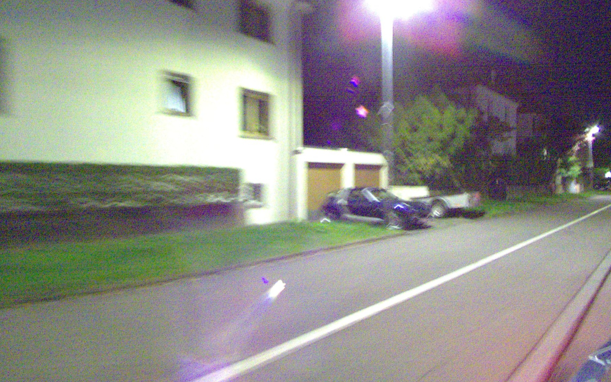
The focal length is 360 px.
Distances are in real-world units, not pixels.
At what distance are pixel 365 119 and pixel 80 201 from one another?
12262 mm

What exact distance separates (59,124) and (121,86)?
5.07 feet

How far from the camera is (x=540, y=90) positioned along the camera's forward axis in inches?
1430

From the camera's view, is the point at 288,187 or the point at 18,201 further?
the point at 288,187

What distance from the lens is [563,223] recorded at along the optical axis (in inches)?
453

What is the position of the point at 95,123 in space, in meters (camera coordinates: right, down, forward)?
(-4.66, -1.45, 8.07)

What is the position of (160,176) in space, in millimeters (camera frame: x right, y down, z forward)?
(-3036, -284, 7640)

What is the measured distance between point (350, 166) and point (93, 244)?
978 centimetres

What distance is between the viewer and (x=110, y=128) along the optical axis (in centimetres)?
814

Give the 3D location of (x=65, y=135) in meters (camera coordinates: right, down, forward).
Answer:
(-5.04, -1.11, 7.64)

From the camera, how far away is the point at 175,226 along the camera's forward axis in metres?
7.71

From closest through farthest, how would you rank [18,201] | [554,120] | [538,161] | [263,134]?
[18,201] < [263,134] < [538,161] < [554,120]

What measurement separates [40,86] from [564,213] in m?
17.9

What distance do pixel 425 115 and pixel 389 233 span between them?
25.7ft

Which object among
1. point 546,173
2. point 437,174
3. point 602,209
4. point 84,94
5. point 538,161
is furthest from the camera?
point 546,173

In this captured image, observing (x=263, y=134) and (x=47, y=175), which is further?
(x=263, y=134)

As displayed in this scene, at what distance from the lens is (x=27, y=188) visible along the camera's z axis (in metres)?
6.08

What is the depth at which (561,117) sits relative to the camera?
33.8 m

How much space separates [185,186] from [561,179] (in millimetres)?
37110

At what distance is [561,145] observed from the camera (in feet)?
112

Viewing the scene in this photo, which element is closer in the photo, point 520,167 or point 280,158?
point 280,158

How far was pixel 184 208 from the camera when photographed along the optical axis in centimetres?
785

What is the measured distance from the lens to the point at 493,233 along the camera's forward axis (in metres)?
9.33
